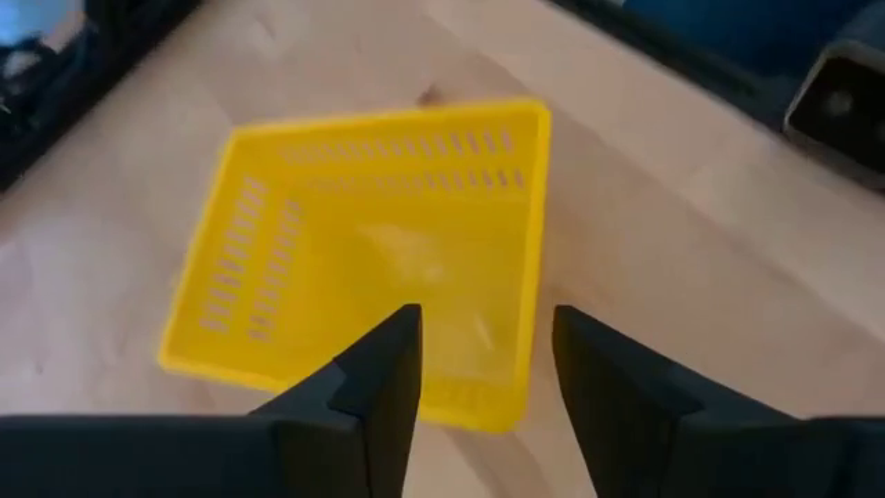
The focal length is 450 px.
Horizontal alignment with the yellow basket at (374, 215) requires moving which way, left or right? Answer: left
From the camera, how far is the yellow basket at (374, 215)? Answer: 23.7cm
